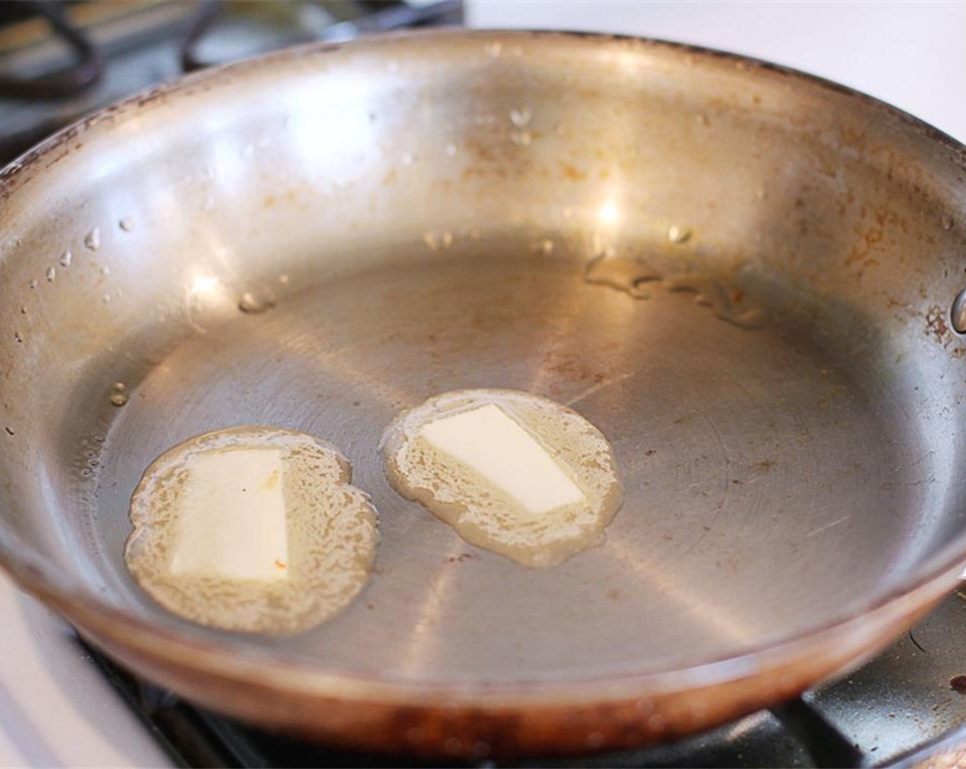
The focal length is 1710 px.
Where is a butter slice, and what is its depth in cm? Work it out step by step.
Location: (504, 458)
Opposite edges: (438, 419), (582, 502)
Size in the image = sqrt((582 - 438)**2 + (502 - 419)**2) = 166 px
Physical size ~ 4.2 cm
Depth = focal length * physical size / size in the image = 1710 * 4.2 / 166 = 43.3 cm
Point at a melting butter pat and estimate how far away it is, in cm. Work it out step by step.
Location: (506, 472)
Opposite edges: (386, 430), (617, 511)
Size in the image = sqrt((617 - 386)**2 + (511 - 430)**2) = 245 px
Physical size ~ 6.2 cm
Depth = focal length * physical size / size in the image = 1710 * 6.2 / 245 = 43.3 cm
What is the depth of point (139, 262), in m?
0.492
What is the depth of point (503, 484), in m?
0.433
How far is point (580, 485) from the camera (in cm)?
43.6
